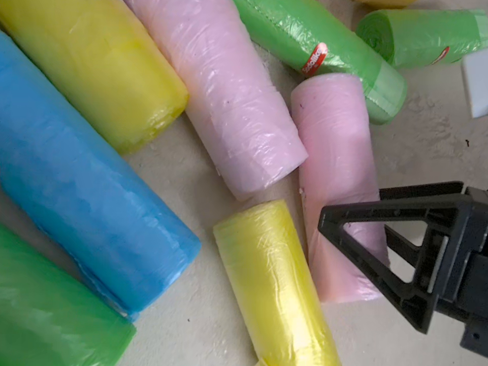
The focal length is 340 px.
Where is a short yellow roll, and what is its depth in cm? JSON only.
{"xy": [282, 301], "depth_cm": 17.8}
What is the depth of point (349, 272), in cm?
20.9
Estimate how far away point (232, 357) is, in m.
0.200
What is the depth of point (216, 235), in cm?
18.8
